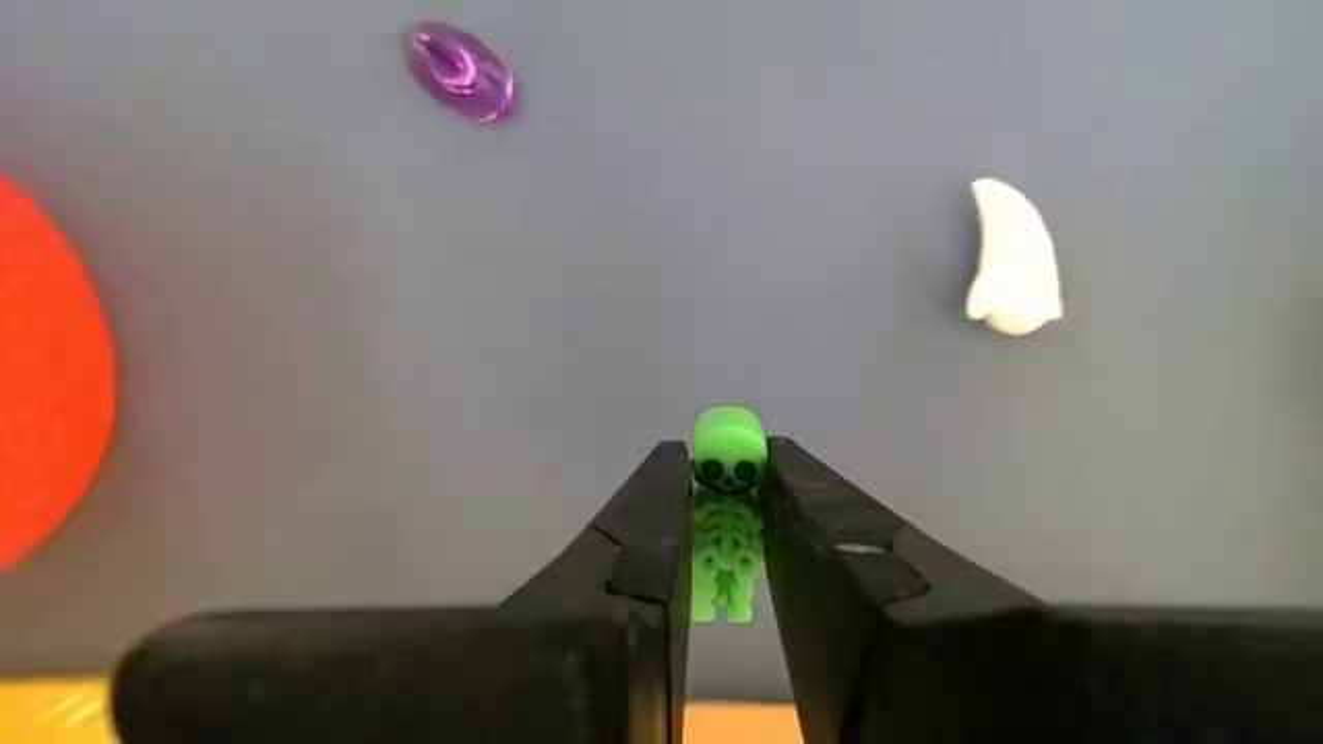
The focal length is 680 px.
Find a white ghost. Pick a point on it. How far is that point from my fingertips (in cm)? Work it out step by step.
Where the fingertips would meet: pixel (723, 486), depth ≈ 10.9 cm
White ghost: pixel (1013, 300), depth ≈ 13.3 cm
Forward = object depth - fingertip depth = 13.3 - 10.9 = 2.4 cm
Right of the fingertips ≈ 6.0 cm
Down from the fingertips ≈ -3.3 cm
Distance = √(forward² + right² + down²) = √(2.4² + 6.0² + (-3.3)²) = 7.3 cm
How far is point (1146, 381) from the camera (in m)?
0.146
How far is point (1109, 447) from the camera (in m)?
0.149
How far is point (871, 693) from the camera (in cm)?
6.5
